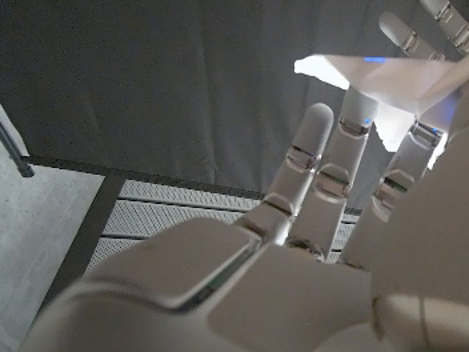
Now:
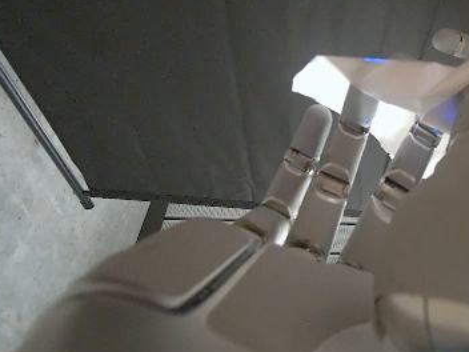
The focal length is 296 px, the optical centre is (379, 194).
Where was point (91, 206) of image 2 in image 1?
[30, 174]
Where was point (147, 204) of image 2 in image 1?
[100, 179]
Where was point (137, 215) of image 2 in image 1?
[87, 191]
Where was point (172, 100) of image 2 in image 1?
[133, 69]
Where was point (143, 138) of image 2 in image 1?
[97, 105]
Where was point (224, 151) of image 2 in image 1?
[188, 129]
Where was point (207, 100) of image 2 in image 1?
[172, 73]
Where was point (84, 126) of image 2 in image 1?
[29, 85]
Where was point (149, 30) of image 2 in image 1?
out of view
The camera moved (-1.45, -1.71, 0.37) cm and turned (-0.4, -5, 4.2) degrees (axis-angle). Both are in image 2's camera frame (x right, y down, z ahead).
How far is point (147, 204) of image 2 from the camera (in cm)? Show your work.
Match in image 1: (100, 179)
Lens distortion: small
With the camera's turn undone = (100, 179) rotated by (0.4, 5, -4.2) degrees = (145, 196)
Disparity in y = 196 - 204 = -8 px, too small to triangulate
Depth by eye ~ 145.8 cm
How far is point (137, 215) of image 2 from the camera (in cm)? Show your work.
Match in image 1: (87, 191)
Lens distortion: small
With the camera's turn undone = (87, 191) rotated by (0.4, 5, -4.2) degrees = (134, 208)
Disparity in y = 208 - 215 = -7 px, too small to triangulate
Depth by eye ~ 136.6 cm
